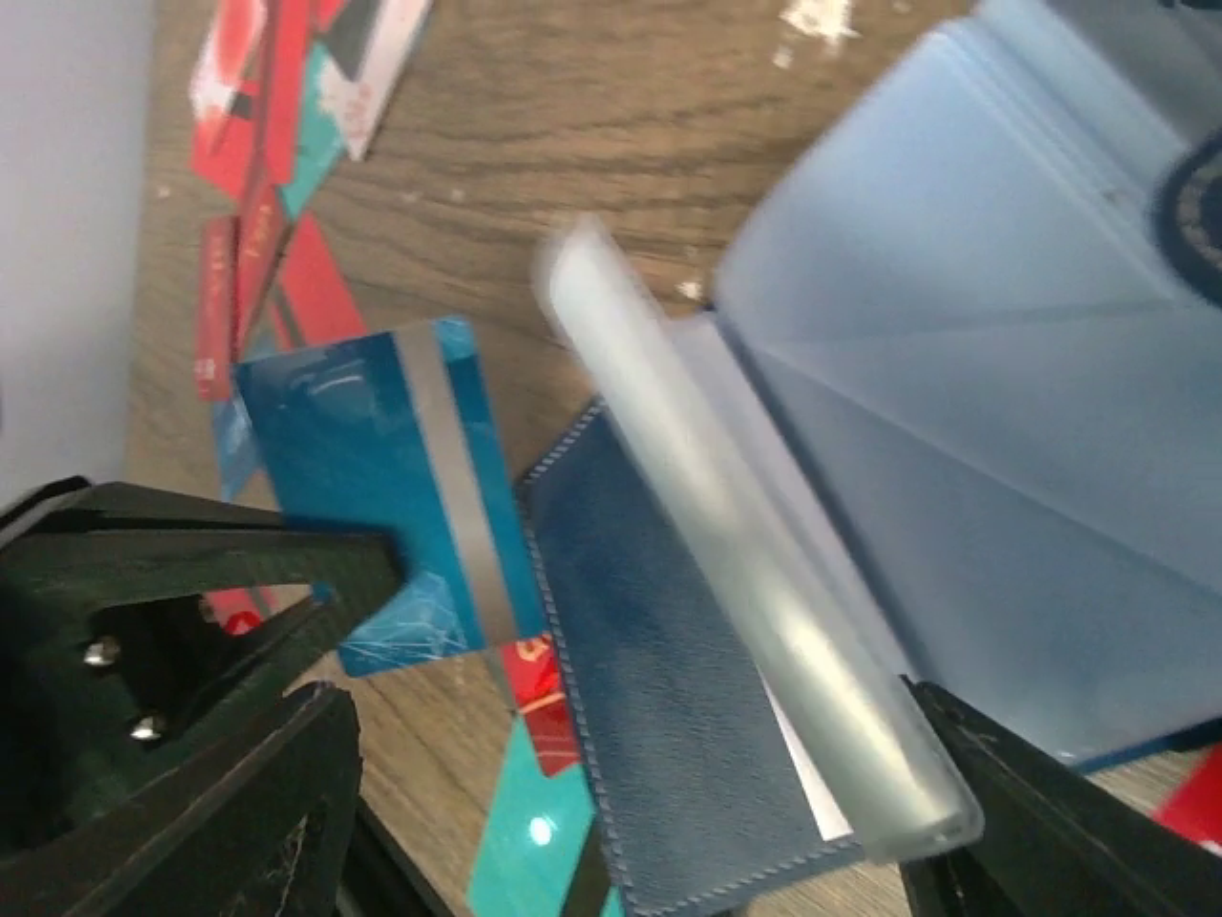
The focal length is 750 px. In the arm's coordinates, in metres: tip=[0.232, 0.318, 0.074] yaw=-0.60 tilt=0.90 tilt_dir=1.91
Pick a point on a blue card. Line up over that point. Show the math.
Blue card: at (375, 434)
Going straight down, the gripper lands at: (852, 656)
Error right in the image ≈ -0.091 m
Error up in the image ≈ 0.043 m
Image right, in the arm's axes = (cos(yaw), sin(yaw)) = (cos(-0.60), sin(-0.60)) = (0.825, -0.565)
Image up, in the arm's axes = (-sin(yaw), cos(yaw)) = (0.565, 0.825)
Move = error right * image right + error up * image up = -0.091 * (0.825, -0.565) + 0.043 * (0.565, 0.825) = (-0.051, 0.087) m
Goal = tip + move = (0.232, 0.318) + (-0.051, 0.087) = (0.181, 0.405) m
Length of the move = sqrt((-0.051)^2 + 0.087^2) = 0.101 m
Lined up before the move (within 0.02 m)? 0.101 >= 0.02, so no
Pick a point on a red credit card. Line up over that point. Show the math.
Red credit card: at (218, 239)
Going straight down, the gripper lands at: (852, 656)
Error right in the image ≈ -0.336 m
Error up in the image ≈ 0.157 m
Image right, in the arm's axes = (cos(yaw), sin(yaw)) = (cos(-0.60), sin(-0.60)) = (0.825, -0.565)
Image up, in the arm's axes = (-sin(yaw), cos(yaw)) = (0.565, 0.825)
Move = error right * image right + error up * image up = -0.336 * (0.825, -0.565) + 0.157 * (0.565, 0.825) = (-0.188, 0.319) m
Goal = tip + move = (0.232, 0.318) + (-0.188, 0.319) = (0.044, 0.637) m
Length of the move = sqrt((-0.188)^2 + 0.319^2) = 0.370 m
Lined up before the move (within 0.02 m)? 0.370 >= 0.02, so no
